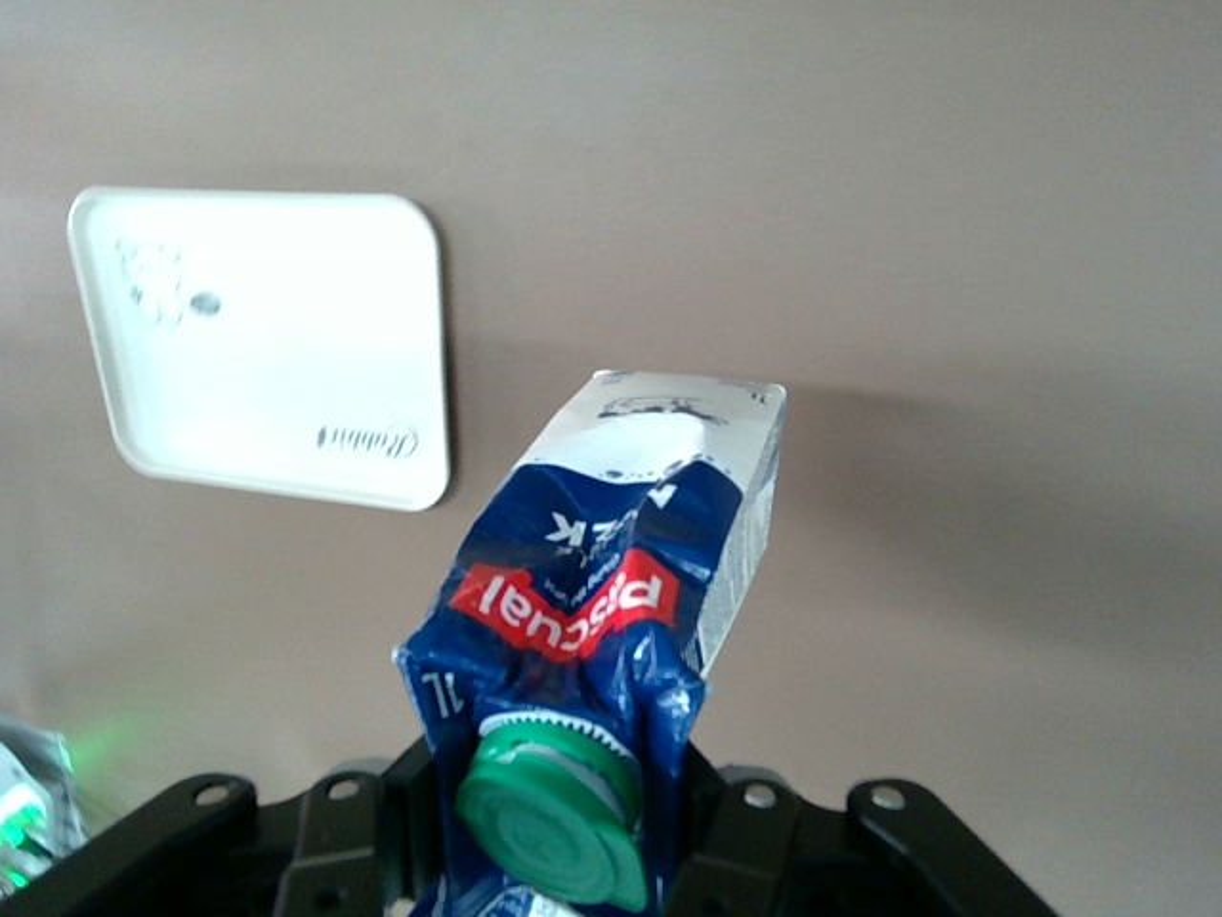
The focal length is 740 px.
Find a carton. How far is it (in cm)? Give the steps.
Pixel: (611, 575)
Opposite edges: (435, 606), (705, 681)
Span in pixels = sqrt((705 - 435)^2 + (681 - 606)^2) = 280 px
Physical span ≈ 5.1 cm
Distance from the camera = focal length * physical span / span in pixels = 740 * 5.1 / 280 = 13.5 cm
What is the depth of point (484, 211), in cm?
47.1
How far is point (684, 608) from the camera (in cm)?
13.6
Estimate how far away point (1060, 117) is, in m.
0.372
